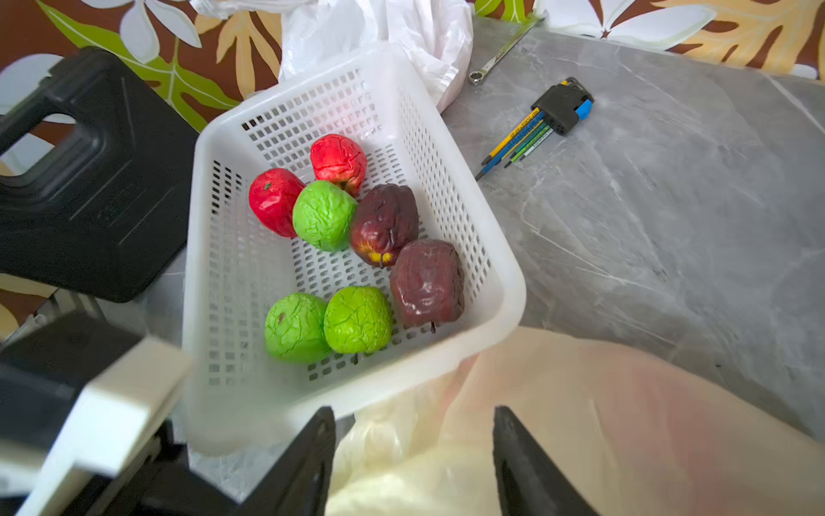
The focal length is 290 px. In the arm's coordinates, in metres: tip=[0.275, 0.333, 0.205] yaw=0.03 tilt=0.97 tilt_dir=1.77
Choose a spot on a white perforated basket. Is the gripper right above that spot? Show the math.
White perforated basket: at (250, 396)
Spot straight below the gripper: (460, 421)
Error right in the image ≈ -0.168 m
Error up in the image ≈ 0.015 m
Image right, in the arm's axes = (cos(yaw), sin(yaw)) = (cos(0.03), sin(0.03)) = (1.000, 0.030)
Image up, in the arm's axes = (-sin(yaw), cos(yaw)) = (-0.030, 1.000)
Move = error right * image right + error up * image up = -0.168 * (1.000, 0.030) + 0.015 * (-0.030, 1.000) = (-0.168, 0.010) m
Target = tip + move = (0.275, 0.333) + (-0.168, 0.010) = (0.107, 0.343) m
Distance to move = sqrt((-0.168)^2 + 0.010^2) = 0.168 m
Lined up (within 0.02 m)? 0.168 >= 0.02, so no
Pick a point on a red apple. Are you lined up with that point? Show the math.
Red apple: at (276, 187)
Spot straight below the gripper: (460, 421)
Error right in the image ≈ -0.185 m
Error up in the image ≈ 0.216 m
Image right, in the arm's axes = (cos(yaw), sin(yaw)) = (cos(0.03), sin(0.03)) = (1.000, 0.030)
Image up, in the arm's axes = (-sin(yaw), cos(yaw)) = (-0.030, 1.000)
Move = error right * image right + error up * image up = -0.185 * (1.000, 0.030) + 0.216 * (-0.030, 1.000) = (-0.191, 0.210) m
Target = tip + move = (0.275, 0.333) + (-0.191, 0.210) = (0.084, 0.543) m
Distance to move = sqrt((-0.191)^2 + 0.210^2) = 0.284 m
Lined up (within 0.02 m)? 0.284 >= 0.02, so no
